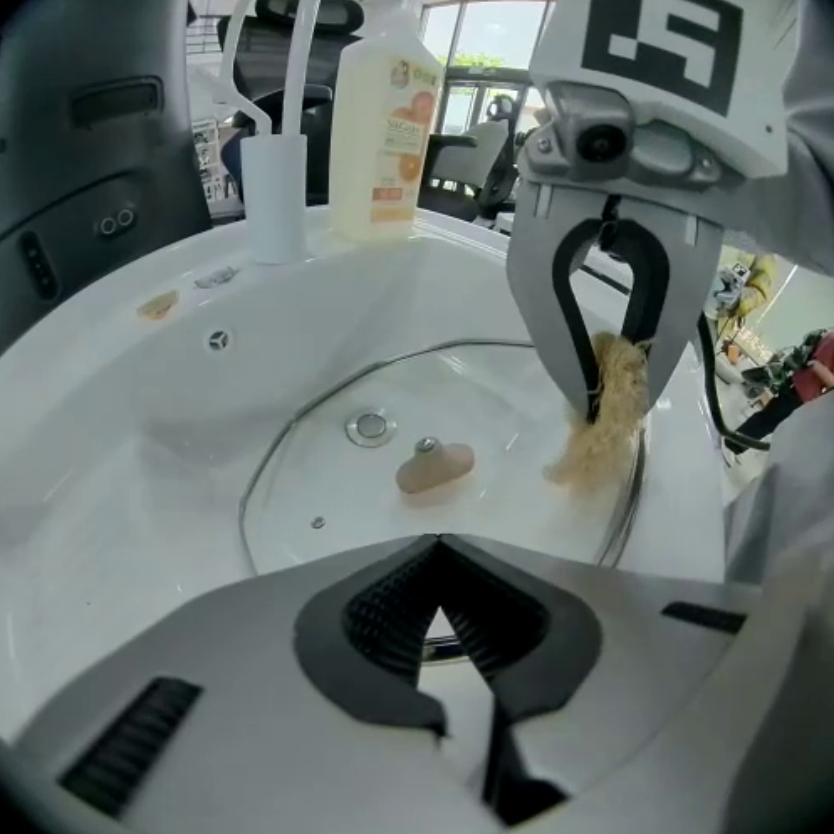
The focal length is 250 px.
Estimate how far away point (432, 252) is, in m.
0.308
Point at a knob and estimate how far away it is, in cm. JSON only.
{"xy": [437, 472], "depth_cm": 23.1}
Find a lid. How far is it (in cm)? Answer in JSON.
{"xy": [334, 489], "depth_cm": 24.0}
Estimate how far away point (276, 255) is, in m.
0.187
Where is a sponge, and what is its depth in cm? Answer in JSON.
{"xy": [603, 430], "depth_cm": 9.4}
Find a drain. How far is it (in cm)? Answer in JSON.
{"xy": [368, 427], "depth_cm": 29.7}
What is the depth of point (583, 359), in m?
0.105
